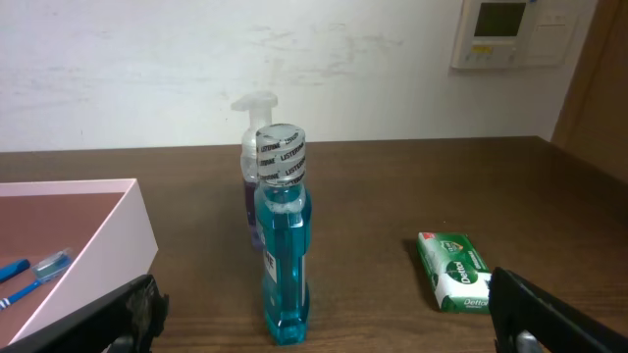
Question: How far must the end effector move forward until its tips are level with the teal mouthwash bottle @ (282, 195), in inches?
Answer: Around 4 in

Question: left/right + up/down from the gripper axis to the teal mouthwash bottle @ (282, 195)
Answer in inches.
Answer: 1 in to the left, 1 in down

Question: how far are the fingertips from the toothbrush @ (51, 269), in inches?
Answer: Around 14 in

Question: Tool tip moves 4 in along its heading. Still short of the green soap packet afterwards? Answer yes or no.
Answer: Yes

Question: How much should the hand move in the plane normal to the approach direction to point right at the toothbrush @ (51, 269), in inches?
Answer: 10 in to the left, 6 in down

